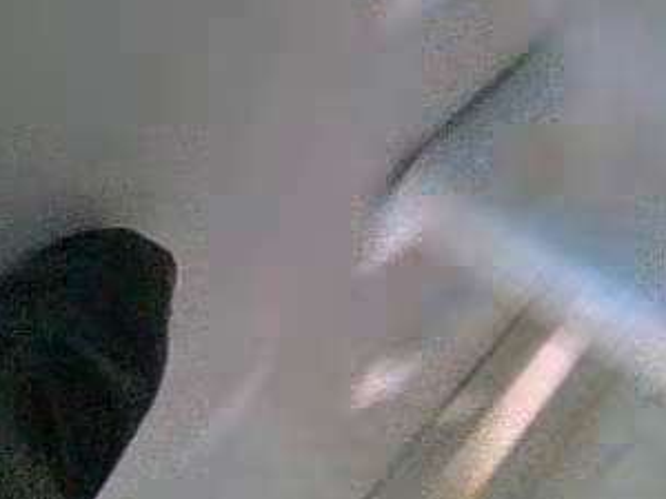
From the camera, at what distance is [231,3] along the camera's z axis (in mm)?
89

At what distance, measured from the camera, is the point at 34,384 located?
0.235 feet

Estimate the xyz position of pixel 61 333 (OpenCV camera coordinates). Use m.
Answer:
(-0.023, 0.007, 0.076)

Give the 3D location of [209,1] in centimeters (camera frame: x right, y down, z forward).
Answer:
(-1.2, -2.5, 8.7)

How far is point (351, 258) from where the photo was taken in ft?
0.505

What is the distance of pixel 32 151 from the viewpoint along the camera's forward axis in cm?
8.2

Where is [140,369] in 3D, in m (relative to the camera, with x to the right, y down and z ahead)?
(-0.019, 0.012, 0.087)

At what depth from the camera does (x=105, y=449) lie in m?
0.083

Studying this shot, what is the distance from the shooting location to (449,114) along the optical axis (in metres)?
0.149

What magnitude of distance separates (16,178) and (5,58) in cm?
1.4

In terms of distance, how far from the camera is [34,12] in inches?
2.84

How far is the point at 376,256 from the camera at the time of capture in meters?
0.161

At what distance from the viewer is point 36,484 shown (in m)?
0.072
